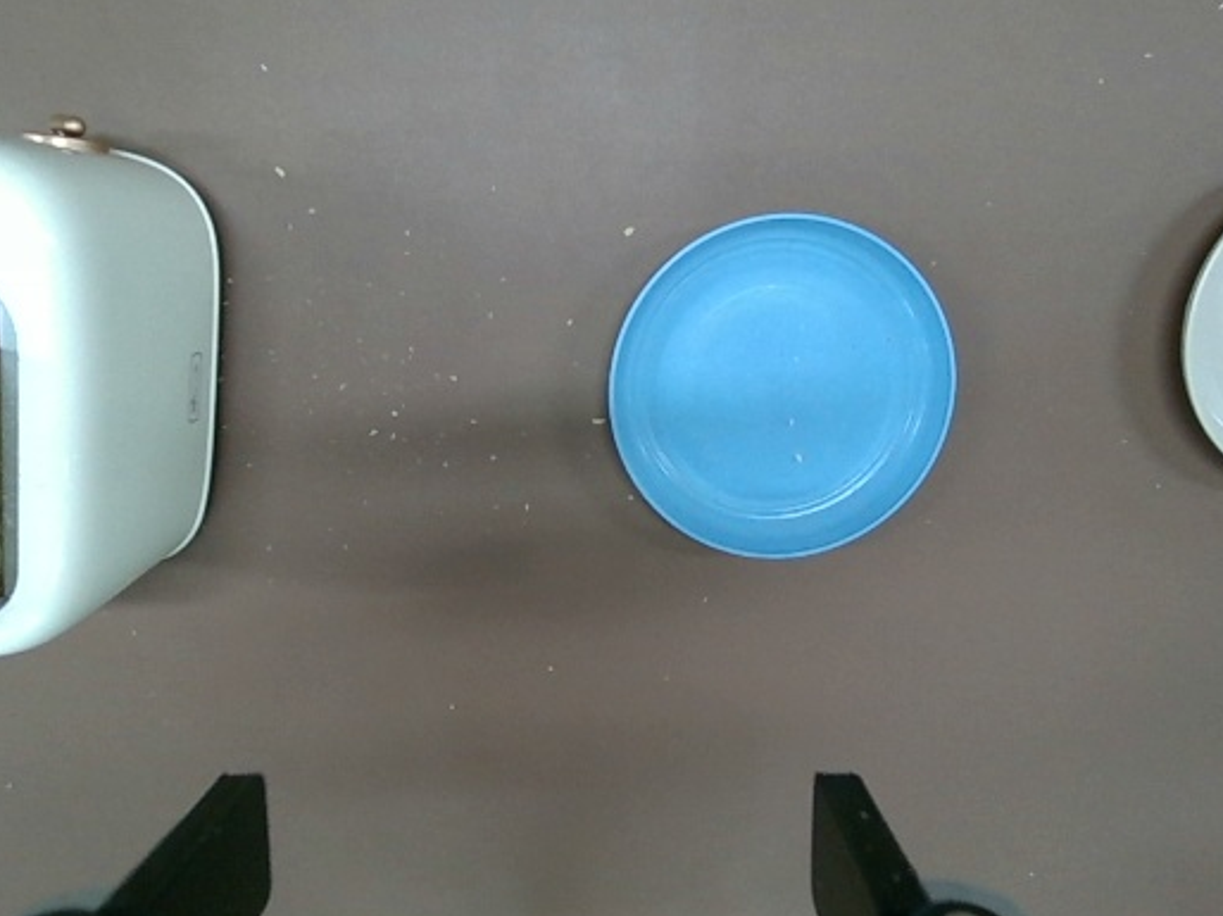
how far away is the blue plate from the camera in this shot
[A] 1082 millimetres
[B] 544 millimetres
[B]
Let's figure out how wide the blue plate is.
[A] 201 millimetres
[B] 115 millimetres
[A]
